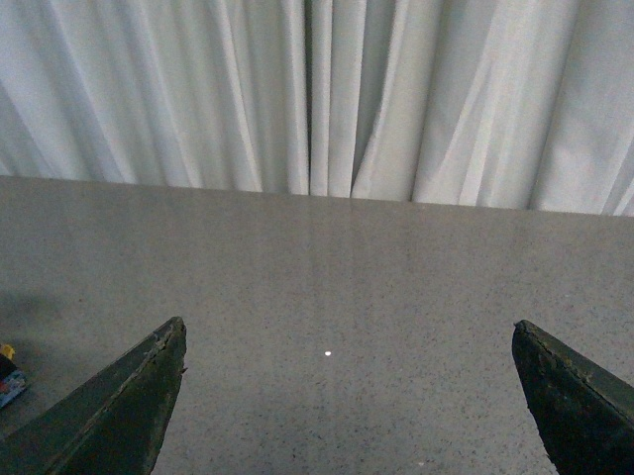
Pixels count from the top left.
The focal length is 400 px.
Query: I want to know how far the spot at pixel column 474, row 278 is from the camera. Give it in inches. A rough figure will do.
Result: 19 inches
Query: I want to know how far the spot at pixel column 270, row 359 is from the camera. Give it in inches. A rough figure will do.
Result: 15 inches
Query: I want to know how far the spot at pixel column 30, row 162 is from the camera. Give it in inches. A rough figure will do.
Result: 31 inches
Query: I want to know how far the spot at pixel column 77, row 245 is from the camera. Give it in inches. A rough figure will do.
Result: 23 inches
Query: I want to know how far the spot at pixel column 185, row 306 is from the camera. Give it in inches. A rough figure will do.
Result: 18 inches
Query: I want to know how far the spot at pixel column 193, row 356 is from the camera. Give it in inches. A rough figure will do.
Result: 16 inches
